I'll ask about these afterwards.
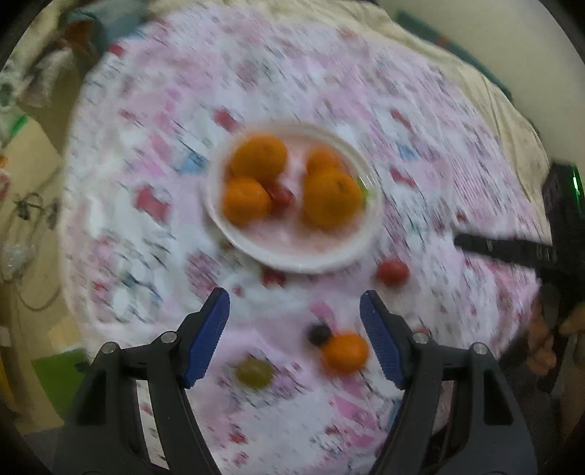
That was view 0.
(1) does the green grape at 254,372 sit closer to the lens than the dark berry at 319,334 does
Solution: Yes
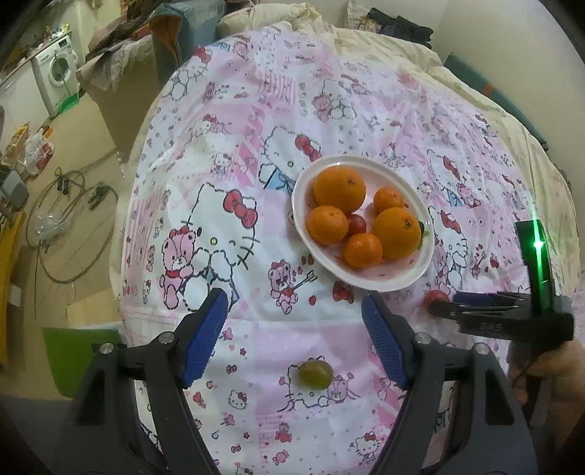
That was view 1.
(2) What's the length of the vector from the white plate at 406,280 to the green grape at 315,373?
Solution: About 145 mm
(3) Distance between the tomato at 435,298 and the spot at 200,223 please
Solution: About 283 mm
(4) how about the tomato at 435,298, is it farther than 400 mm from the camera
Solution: No
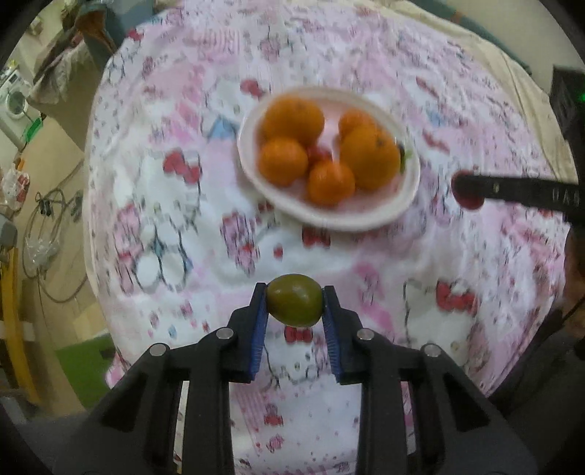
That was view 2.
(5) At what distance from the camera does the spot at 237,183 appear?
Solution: About 199 mm
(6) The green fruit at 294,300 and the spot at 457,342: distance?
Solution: About 179 mm
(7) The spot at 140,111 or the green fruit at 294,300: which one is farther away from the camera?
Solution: The spot at 140,111
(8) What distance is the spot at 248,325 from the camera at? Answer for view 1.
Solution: About 193 mm
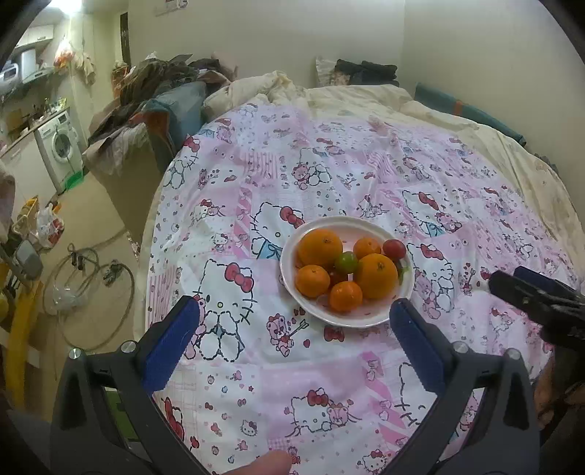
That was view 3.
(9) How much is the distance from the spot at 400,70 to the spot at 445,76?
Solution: About 427 mm
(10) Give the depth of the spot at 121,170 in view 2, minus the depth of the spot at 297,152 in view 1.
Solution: -127 mm
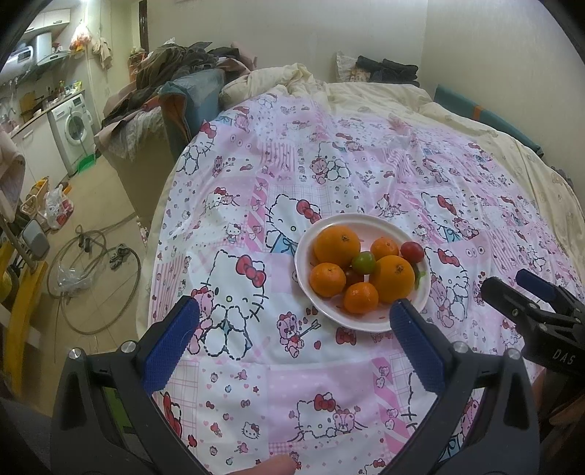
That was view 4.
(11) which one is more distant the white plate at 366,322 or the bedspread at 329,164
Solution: The bedspread
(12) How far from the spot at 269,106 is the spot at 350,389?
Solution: About 701 mm
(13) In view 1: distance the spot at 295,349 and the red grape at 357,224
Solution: About 153 mm
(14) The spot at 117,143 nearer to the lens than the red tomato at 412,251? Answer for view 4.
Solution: No
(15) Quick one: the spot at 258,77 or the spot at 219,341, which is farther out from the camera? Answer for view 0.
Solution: The spot at 258,77
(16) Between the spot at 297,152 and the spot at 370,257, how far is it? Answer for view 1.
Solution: About 182 mm
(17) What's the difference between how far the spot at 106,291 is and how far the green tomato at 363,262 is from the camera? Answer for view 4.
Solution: About 457 mm
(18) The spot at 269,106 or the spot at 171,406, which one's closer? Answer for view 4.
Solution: The spot at 171,406
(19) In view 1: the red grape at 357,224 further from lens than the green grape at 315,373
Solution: Yes
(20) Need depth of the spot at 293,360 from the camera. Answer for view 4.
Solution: About 218 mm
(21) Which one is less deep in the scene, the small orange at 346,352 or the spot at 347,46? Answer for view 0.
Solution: The small orange at 346,352
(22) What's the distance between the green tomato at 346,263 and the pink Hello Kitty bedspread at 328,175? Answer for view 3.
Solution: About 235 mm
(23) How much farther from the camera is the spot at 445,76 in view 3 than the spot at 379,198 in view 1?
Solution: 740 mm
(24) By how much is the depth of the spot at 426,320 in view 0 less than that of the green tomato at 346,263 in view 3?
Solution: 75 mm
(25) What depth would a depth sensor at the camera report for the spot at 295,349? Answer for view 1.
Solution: About 193 mm
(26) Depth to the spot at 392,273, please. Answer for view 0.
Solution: About 219 mm
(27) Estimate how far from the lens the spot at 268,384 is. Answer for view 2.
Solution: About 146 mm
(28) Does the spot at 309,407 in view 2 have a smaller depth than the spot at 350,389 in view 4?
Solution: Yes
